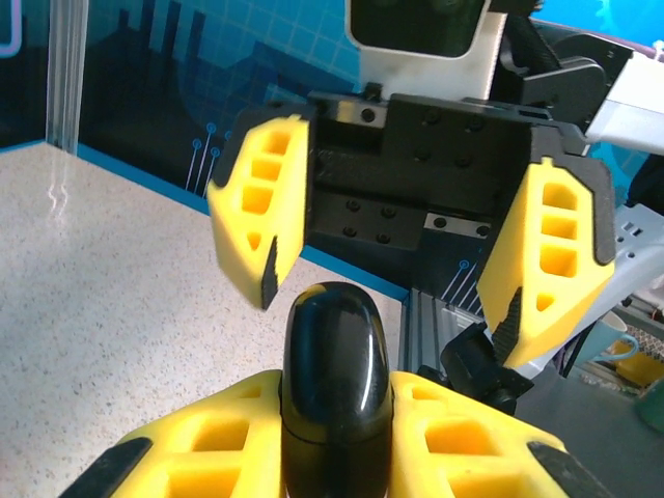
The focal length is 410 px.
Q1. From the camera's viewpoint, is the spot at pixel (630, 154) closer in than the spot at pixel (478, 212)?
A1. Nope.

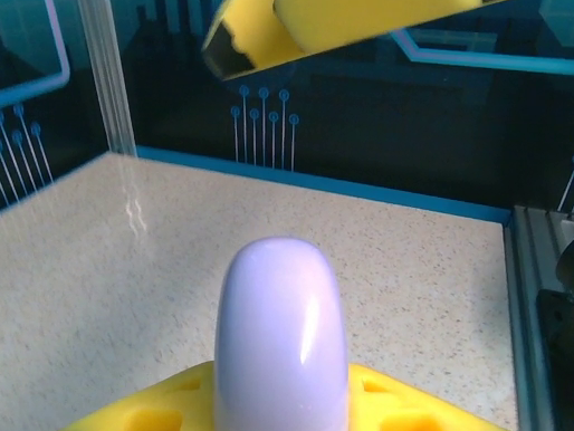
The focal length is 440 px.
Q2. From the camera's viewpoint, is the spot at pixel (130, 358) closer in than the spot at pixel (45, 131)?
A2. Yep.

